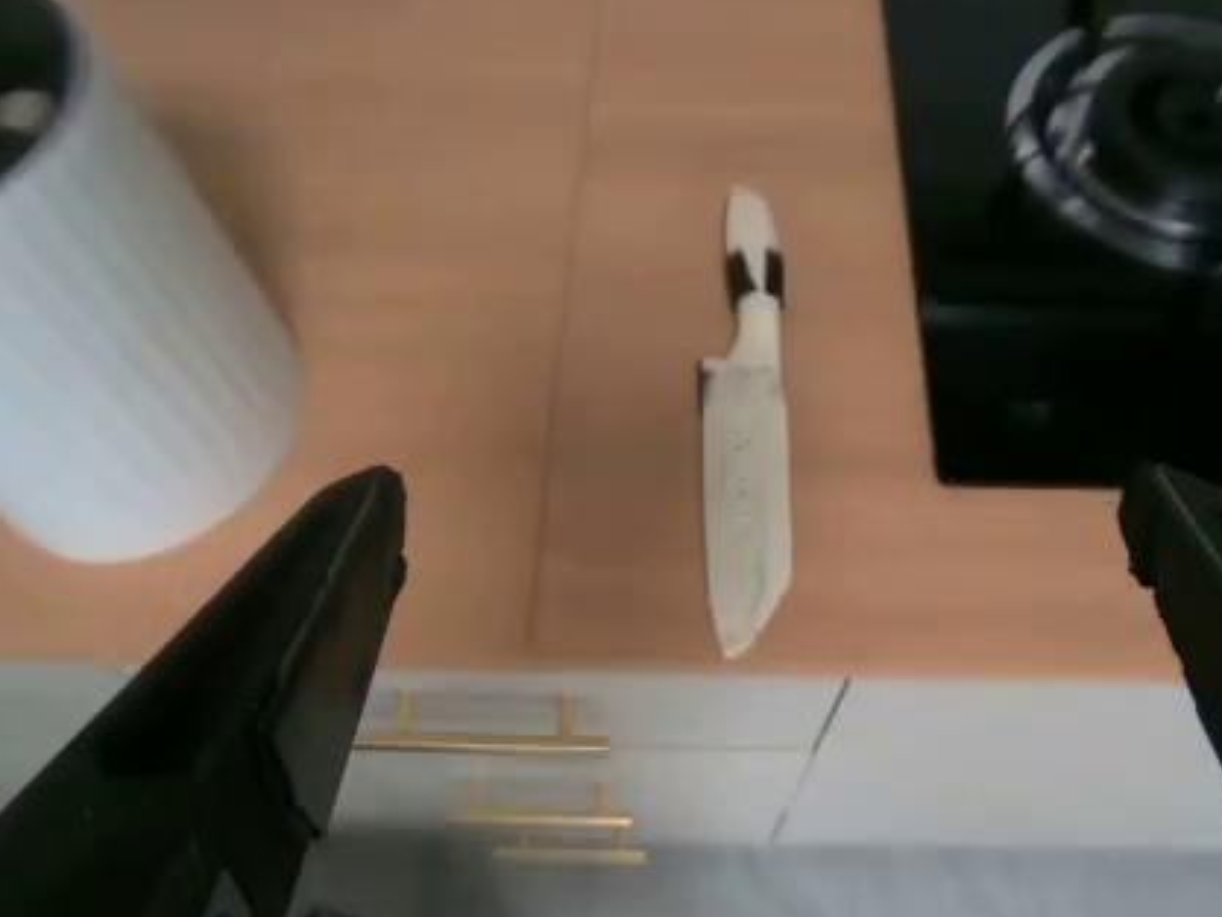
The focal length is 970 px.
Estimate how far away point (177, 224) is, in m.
0.38
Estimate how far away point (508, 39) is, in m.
0.64
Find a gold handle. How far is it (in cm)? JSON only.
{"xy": [558, 745], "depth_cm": 56.7}
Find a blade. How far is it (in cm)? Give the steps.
Position in the image: (745, 411)
Opposite edges: (707, 508), (789, 506)
Size in the image = sqrt((789 - 707)^2 + (508 - 506)^2) = 82 px
Real size: about 4.0 cm
Depth = focal length * real size / size in the image = 970 * 4.0 / 82 = 47.3 cm
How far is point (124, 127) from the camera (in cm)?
34.3
